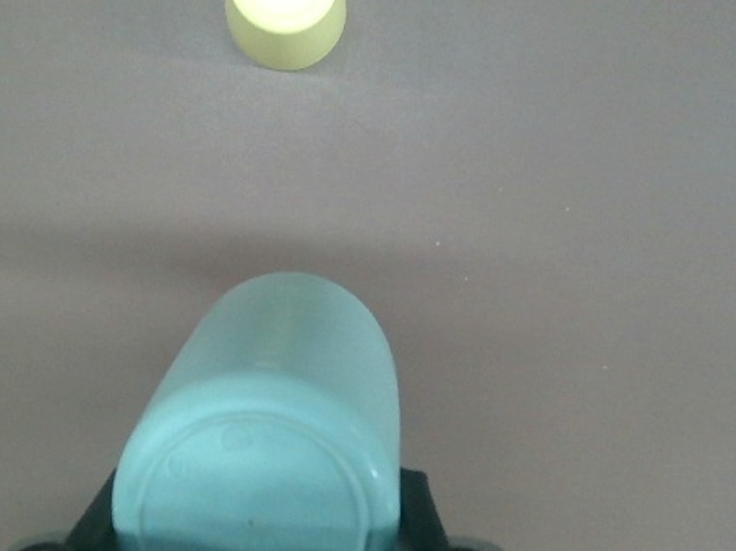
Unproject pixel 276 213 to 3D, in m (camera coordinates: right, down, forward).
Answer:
(-0.061, -0.041, 0.412)

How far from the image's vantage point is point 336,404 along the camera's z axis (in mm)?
122

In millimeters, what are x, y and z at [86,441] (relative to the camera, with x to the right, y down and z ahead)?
(-200, 118, 430)

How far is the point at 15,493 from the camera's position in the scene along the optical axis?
0.432 m

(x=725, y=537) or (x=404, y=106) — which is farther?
(x=725, y=537)

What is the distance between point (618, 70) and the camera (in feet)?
1.373

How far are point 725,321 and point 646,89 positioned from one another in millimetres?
175

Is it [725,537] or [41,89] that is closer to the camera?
[41,89]

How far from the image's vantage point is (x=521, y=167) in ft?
1.392

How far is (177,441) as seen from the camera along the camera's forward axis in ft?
0.388

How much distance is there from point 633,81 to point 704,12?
61 mm

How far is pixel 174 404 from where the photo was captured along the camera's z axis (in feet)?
0.390

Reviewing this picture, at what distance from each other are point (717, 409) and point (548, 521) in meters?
0.147

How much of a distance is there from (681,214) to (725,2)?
0.137 metres

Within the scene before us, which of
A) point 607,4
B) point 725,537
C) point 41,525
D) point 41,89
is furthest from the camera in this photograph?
point 725,537

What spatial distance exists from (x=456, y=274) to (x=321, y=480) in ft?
1.063

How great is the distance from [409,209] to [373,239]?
0.100 ft

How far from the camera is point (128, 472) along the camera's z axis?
0.120 m

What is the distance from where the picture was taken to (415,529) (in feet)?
0.417

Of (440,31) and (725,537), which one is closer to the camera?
(440,31)

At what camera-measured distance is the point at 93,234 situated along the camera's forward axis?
0.401m

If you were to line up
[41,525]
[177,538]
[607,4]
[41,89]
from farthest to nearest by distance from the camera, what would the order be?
[41,525], [607,4], [41,89], [177,538]

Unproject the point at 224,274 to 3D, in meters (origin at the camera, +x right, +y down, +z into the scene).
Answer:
(-0.097, -0.001, 0.416)
